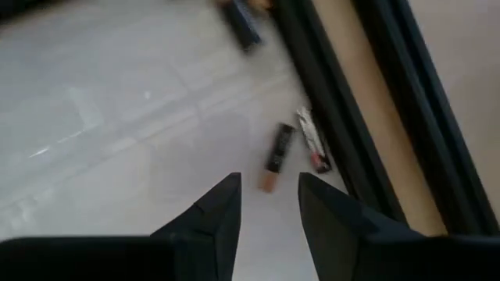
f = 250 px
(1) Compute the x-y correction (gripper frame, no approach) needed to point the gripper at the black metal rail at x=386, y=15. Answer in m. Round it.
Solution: Shift 0.07 meters right and 0.07 meters up.
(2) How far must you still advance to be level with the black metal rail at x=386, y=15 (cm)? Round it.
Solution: Roughly 7 centimeters.
